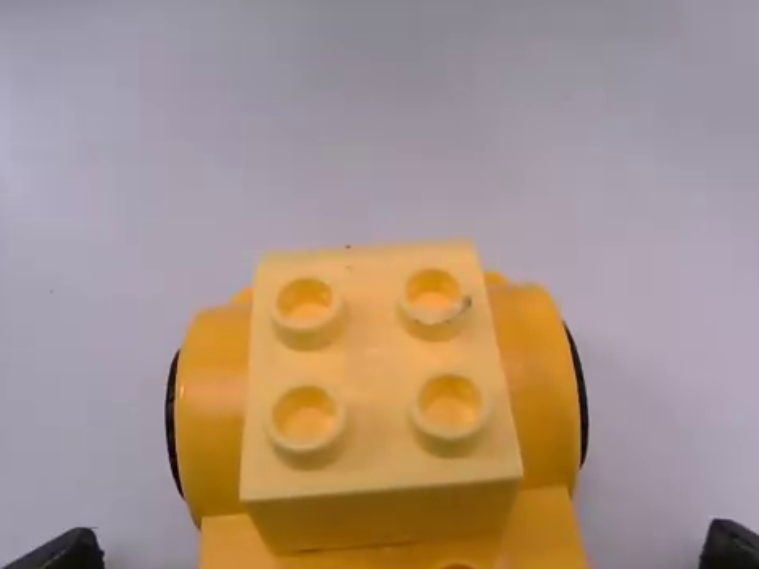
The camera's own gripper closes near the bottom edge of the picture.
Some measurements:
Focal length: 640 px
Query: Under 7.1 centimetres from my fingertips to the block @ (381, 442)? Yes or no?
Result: Yes
